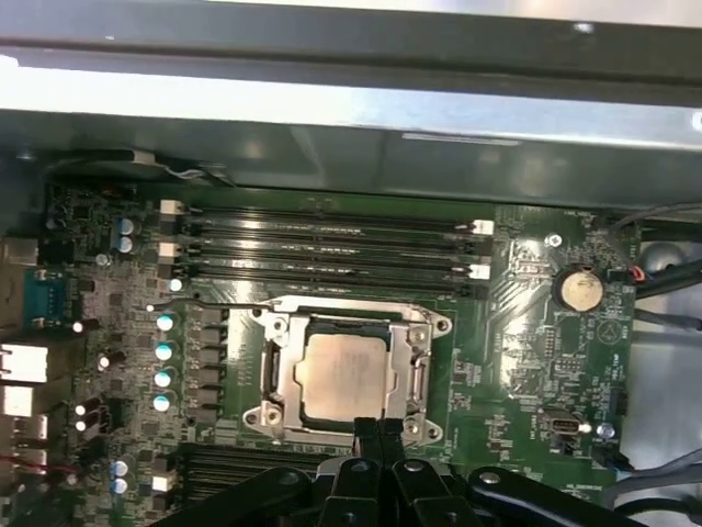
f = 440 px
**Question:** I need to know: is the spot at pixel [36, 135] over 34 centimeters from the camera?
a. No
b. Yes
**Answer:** a

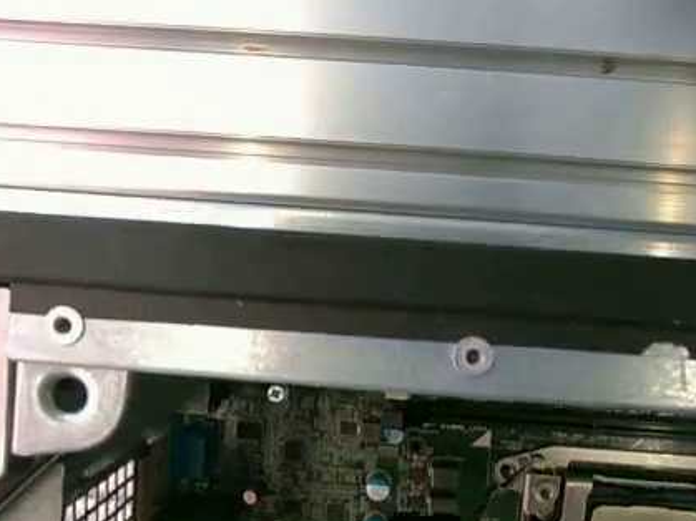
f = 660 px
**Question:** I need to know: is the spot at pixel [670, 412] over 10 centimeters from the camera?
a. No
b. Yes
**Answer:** a

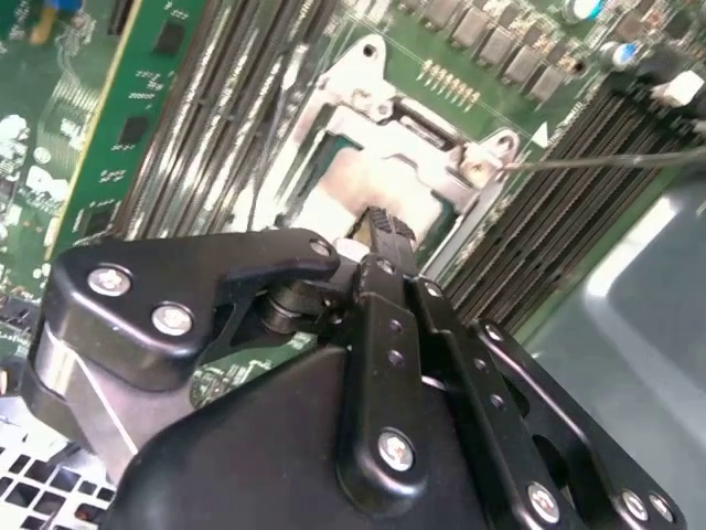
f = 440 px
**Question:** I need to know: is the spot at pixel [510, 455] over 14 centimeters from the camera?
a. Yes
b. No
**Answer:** b

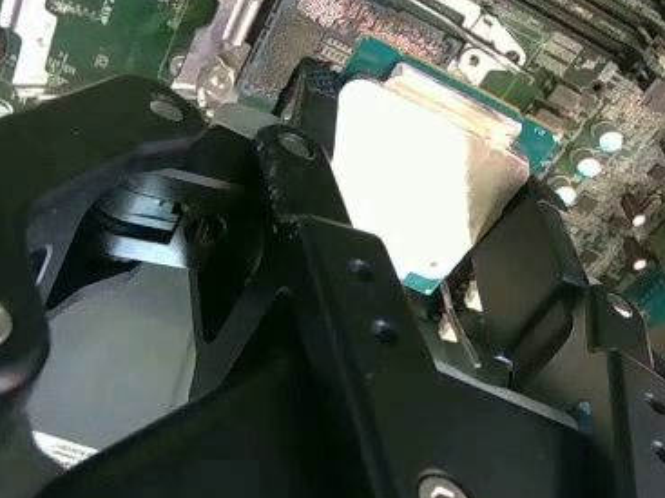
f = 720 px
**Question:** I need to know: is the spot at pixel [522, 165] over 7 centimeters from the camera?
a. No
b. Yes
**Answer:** b

